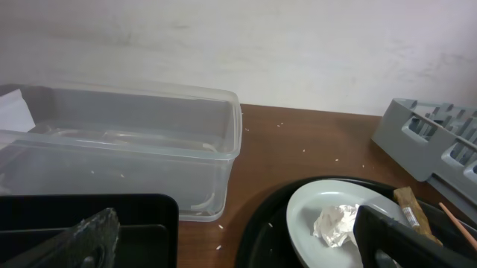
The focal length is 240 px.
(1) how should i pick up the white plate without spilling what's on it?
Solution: keep it level and lift it slowly by the rim so the crumpled white piece doesn't slide off.
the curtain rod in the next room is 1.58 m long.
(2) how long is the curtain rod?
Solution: 1.58 m
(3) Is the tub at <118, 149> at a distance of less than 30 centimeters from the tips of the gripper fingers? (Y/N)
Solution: Y
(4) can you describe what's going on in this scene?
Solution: a brown tabletop holds a clear plastic container on the left with a black bin in front of it. on the right there's a round black tray with a white plate and a few small items, next to a grey slotted rack. the wall behind is plain and pale.
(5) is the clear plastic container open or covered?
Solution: it's open at the top, with no lid on it.
